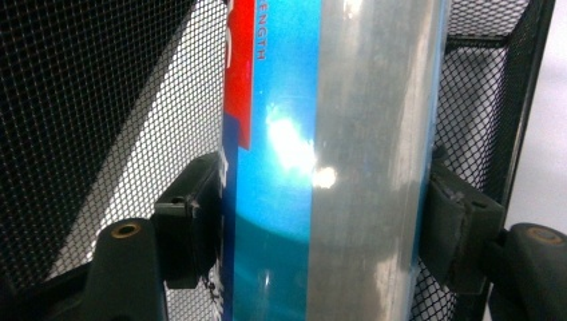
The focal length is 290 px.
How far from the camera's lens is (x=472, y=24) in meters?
0.148

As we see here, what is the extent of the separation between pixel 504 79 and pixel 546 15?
42 millimetres

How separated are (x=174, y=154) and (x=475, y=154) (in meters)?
0.205

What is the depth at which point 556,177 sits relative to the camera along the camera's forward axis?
5.29 inches

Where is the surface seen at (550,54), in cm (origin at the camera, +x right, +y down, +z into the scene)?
(13.6, -5.4, 14.6)

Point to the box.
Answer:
(321,166)

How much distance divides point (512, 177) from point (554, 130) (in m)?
0.082

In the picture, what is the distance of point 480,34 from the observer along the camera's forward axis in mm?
153

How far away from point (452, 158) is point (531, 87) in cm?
5.7

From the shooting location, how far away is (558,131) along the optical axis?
13.8 cm

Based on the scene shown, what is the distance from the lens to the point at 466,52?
0.527 feet

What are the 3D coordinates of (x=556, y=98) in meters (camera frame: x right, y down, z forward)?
(0.135, -0.031, 0.141)

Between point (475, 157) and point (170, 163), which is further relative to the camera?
point (170, 163)

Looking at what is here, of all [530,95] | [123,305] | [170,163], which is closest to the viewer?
[123,305]

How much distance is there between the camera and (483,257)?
7.1cm

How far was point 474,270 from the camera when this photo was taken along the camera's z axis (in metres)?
0.073

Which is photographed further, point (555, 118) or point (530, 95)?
point (555, 118)

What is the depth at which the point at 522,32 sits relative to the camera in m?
0.124
